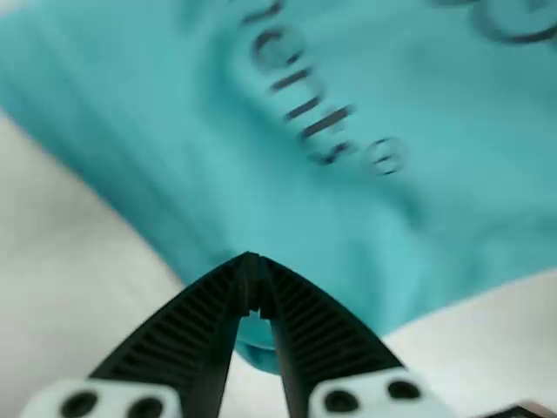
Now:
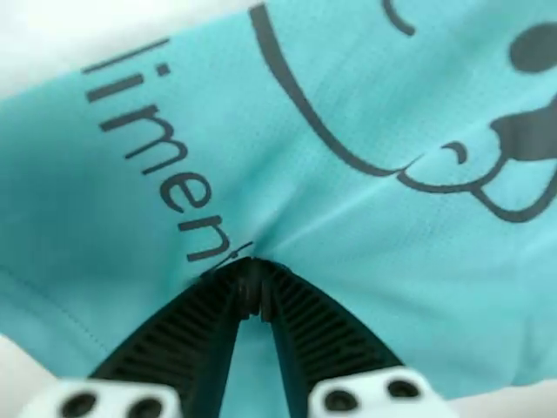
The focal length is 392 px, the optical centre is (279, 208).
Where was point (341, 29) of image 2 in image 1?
out of view
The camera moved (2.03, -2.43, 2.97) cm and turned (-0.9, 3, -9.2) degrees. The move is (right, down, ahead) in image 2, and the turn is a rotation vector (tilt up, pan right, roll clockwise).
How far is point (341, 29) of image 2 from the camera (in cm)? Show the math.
In image 1: out of view, so can't triangulate
Depth ≈ 9.8 cm
